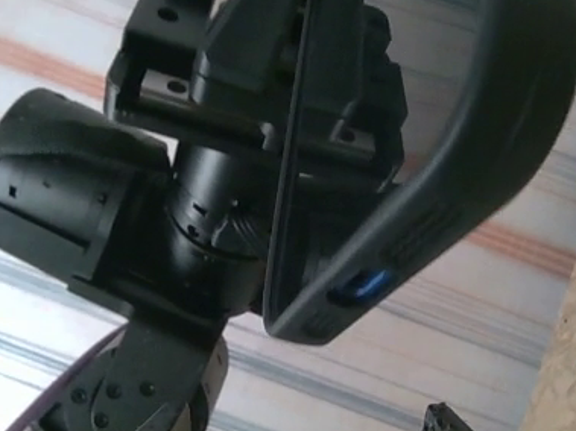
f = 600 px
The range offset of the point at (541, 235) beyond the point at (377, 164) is 47.9 centimeters.
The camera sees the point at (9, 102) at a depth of 67.2 centimeters.
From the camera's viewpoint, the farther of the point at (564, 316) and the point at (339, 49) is the point at (564, 316).
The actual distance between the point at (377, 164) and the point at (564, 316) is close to 48.0 centimeters.
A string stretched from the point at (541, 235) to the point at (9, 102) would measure 61.5 centimeters.
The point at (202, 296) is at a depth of 25.6 centimeters.
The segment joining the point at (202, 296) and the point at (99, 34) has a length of 51.6 centimeters.
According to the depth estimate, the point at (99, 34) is 68.0 centimeters from the camera.
